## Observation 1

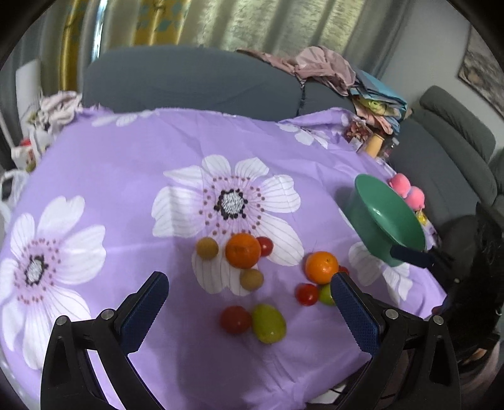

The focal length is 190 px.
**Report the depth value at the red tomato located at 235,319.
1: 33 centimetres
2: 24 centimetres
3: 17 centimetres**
3

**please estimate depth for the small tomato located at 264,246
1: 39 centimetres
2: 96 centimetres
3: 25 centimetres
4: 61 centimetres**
3

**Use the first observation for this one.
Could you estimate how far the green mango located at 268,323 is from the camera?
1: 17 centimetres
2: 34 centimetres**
1

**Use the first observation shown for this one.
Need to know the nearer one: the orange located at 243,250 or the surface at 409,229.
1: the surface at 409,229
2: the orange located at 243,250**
2

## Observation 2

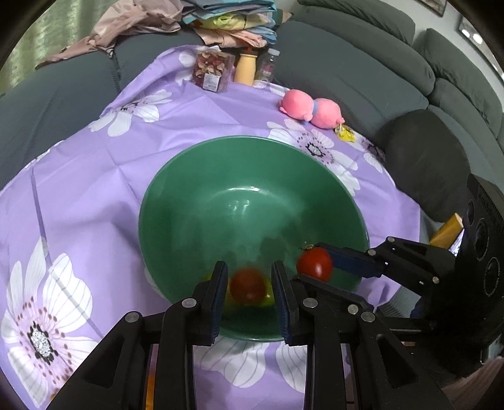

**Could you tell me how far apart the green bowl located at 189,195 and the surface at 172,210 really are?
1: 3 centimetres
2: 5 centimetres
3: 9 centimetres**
1

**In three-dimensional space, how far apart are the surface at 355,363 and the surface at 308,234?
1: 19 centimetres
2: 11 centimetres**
1

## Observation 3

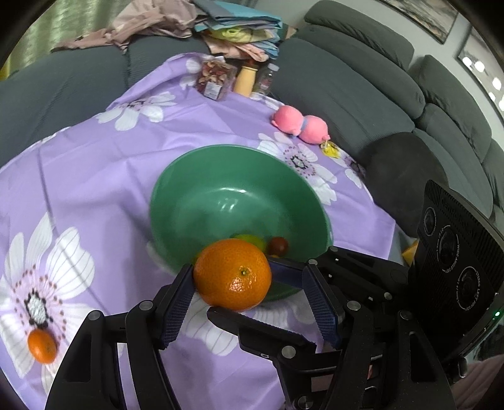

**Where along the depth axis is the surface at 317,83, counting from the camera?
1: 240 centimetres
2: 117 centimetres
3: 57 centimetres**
3

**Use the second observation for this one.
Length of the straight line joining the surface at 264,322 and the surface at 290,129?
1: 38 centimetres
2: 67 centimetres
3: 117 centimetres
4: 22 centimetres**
1

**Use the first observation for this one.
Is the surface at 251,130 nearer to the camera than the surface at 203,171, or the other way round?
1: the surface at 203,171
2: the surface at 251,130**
1

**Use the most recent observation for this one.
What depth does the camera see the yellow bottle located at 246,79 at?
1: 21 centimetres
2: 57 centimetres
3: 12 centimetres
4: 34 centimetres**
2

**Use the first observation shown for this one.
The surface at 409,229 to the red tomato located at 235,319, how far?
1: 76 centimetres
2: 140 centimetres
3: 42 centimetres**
3

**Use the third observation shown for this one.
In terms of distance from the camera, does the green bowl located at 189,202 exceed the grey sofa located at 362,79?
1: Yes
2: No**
2

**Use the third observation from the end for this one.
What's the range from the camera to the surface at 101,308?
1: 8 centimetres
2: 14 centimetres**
2

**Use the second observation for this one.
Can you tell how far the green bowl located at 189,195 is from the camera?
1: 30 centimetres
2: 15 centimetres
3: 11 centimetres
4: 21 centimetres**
4

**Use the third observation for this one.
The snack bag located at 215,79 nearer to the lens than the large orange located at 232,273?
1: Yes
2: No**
2

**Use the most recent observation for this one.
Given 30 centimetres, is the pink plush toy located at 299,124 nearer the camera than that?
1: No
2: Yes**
1

